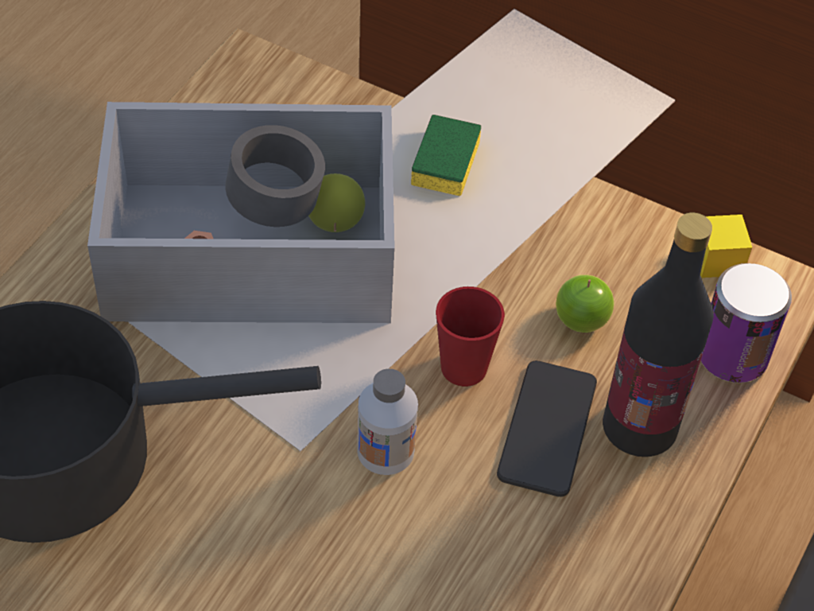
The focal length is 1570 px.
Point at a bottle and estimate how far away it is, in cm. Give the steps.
Pixel: (387, 423)
Opposite edges: (358, 419), (416, 423)
Size in the image = sqrt((416 - 358)^2 + (423 - 419)^2) = 58 px
Real size: about 5.5 cm
Distance from the camera = focal length * real size / size in the image = 1570 * 5.5 / 58 = 148.9 cm
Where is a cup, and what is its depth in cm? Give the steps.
Pixel: (467, 321)
Opposite edges: (470, 286), (470, 385)
Size in the image = 385 - 286 = 99 px
Real size: about 10.2 cm
Distance from the camera = focal length * real size / size in the image = 1570 * 10.2 / 99 = 161.8 cm
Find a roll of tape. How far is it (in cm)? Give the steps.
Pixel: (284, 153)
Opposite edges: (262, 225), (286, 127)
Size in the image = sqrt((286 - 262)^2 + (225 - 127)^2) = 101 px
Real size: about 10.8 cm
Distance from the camera = focal length * real size / size in the image = 1570 * 10.8 / 101 = 167.9 cm
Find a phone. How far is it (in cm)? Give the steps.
Pixel: (547, 429)
Opposite edges: (512, 419), (582, 437)
Size in the image = sqrt((582 - 512)^2 + (437 - 419)^2) = 72 px
Real size: about 7.2 cm
Distance from the camera = focal length * real size / size in the image = 1570 * 7.2 / 72 = 157.0 cm
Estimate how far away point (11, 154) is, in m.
2.627
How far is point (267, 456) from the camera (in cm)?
153.1
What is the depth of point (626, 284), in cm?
168.4
